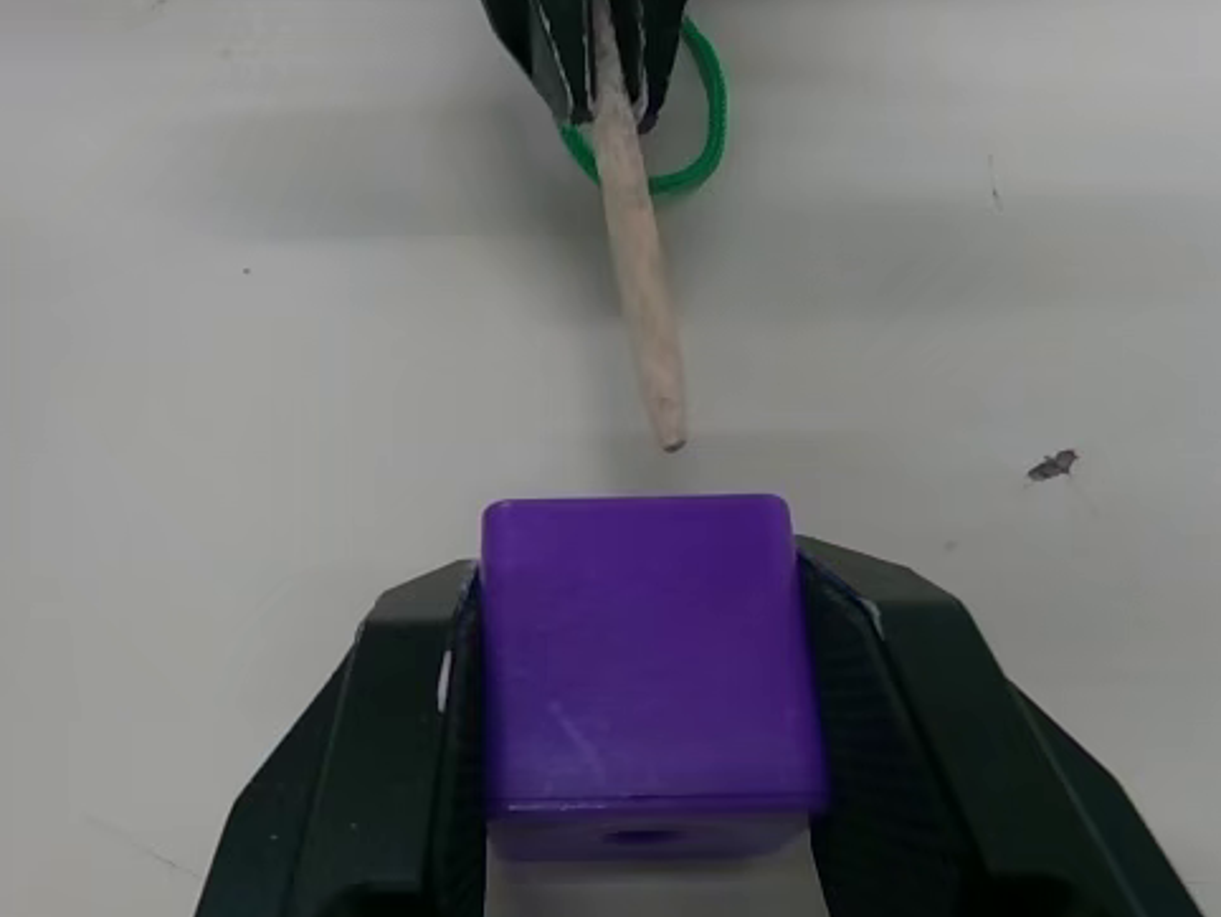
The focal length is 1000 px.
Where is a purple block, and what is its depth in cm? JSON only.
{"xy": [649, 649], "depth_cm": 8.2}
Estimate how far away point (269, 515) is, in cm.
11.6
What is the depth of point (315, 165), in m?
0.141
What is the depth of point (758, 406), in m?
0.121
